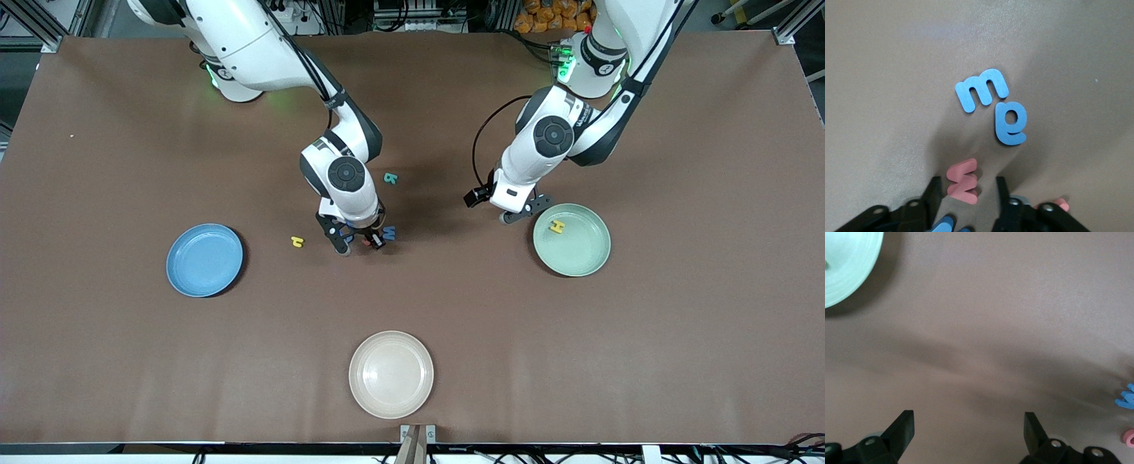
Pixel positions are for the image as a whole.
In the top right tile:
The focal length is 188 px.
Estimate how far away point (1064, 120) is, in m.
0.150
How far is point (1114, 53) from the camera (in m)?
0.143
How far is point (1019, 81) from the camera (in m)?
0.147
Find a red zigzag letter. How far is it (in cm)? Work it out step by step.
Position in the image: (963, 181)
Endpoints: (961, 161), (962, 201)
Size in pixels = √((962 − 961)² + (201 − 161)²) = 40 px
Physical size ≈ 3.4 cm
Depth = focal length × physical size / size in pixels = 188 × 3.4 / 40 = 16.0 cm
